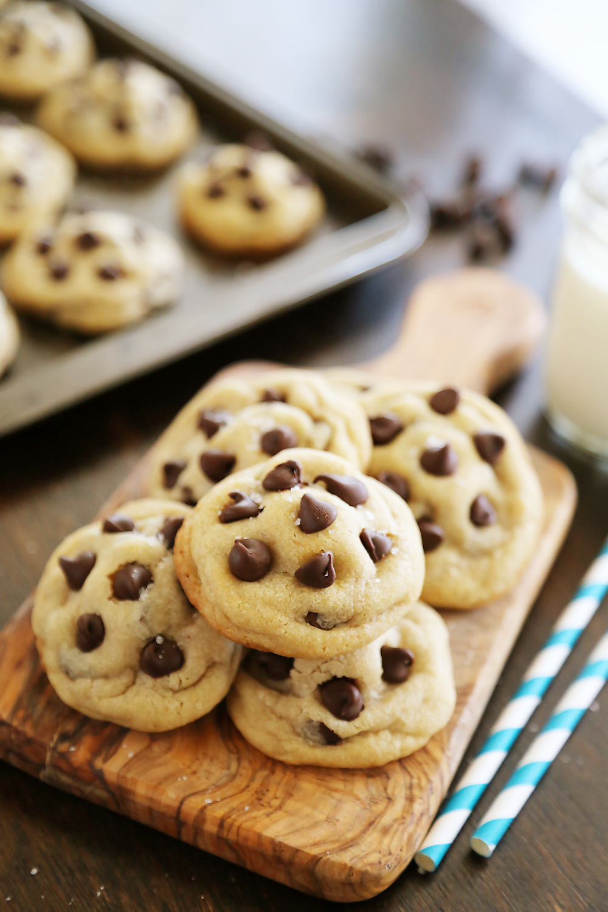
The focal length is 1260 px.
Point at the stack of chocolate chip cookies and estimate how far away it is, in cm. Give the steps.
Location: (295, 566)
Endpoints: (51, 672), (529, 464)
Apparent size = sqrt((529 - 51)**2 + (672 - 464)**2) = 521 px
Physical size ~ 15.5 cm
Distance = focal length * physical size / apparent size = 1260 * 15.5 / 521 = 37.5 cm
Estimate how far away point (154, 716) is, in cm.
37.0
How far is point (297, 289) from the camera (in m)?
0.516
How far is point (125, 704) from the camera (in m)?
0.370
